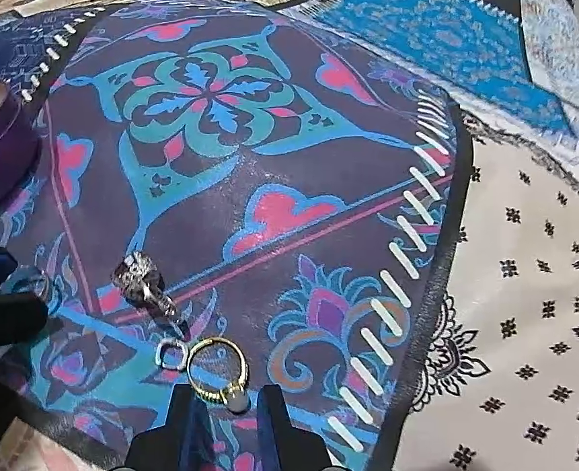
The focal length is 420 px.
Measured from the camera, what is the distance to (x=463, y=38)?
385mm

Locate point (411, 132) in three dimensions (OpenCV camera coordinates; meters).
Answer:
(0.049, -0.041, 0.157)

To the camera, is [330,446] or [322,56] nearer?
[330,446]

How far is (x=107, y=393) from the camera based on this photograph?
0.11 meters

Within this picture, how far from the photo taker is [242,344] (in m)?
0.13

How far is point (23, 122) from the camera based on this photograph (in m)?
0.15

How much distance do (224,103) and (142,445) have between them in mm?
128

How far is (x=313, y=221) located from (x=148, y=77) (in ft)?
0.33

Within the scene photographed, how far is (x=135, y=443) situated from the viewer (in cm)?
8.1

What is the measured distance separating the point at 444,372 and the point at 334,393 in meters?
0.04

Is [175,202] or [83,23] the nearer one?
[175,202]

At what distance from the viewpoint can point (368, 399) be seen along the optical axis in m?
0.12

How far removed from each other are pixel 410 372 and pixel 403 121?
0.322ft

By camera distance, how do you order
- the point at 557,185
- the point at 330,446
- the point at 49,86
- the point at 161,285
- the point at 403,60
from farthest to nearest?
1. the point at 403,60
2. the point at 49,86
3. the point at 557,185
4. the point at 161,285
5. the point at 330,446

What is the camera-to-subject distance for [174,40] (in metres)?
0.19

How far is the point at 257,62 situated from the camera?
182 millimetres

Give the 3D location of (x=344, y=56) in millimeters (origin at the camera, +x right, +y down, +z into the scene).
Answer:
(31, -92, 199)
